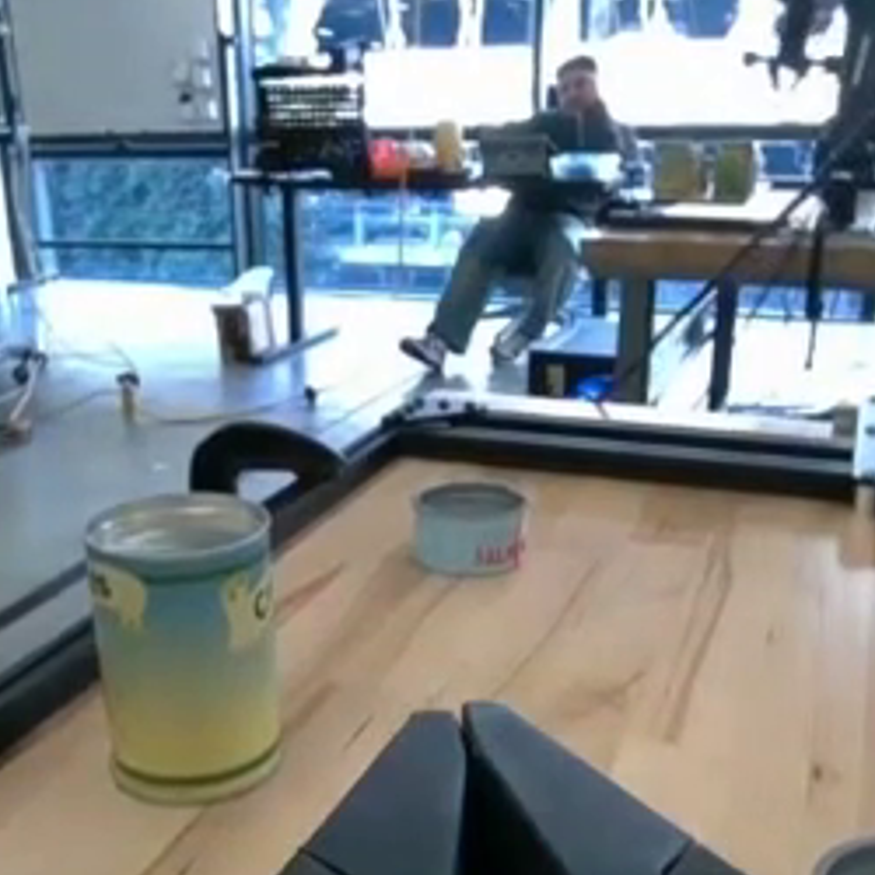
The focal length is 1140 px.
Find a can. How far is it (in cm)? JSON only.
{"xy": [180, 544], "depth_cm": 40.0}
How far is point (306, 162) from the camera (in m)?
4.495
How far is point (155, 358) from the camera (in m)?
4.826
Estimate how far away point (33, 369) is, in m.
4.337
